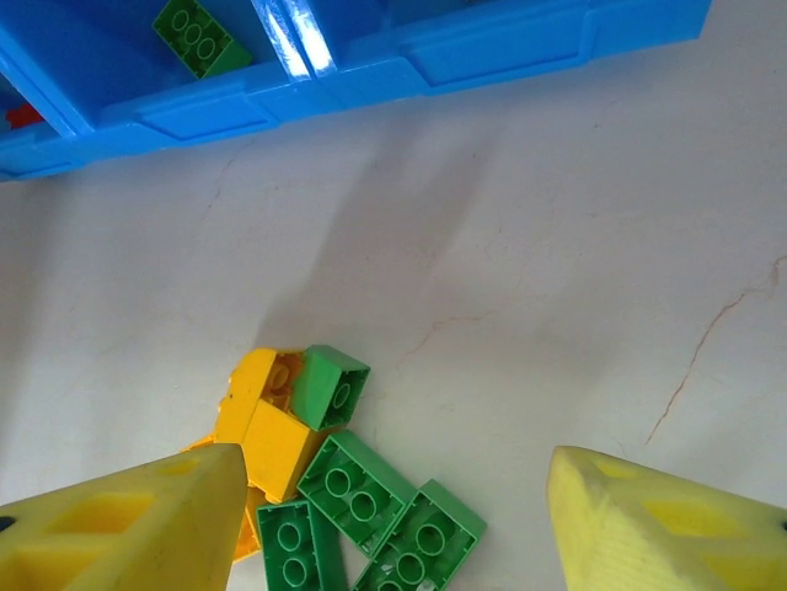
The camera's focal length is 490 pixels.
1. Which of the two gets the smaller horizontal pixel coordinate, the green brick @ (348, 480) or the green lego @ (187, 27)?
the green lego
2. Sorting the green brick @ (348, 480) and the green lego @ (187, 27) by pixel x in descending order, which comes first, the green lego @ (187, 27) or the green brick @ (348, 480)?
the green brick
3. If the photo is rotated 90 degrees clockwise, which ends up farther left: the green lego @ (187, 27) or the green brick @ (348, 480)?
the green brick
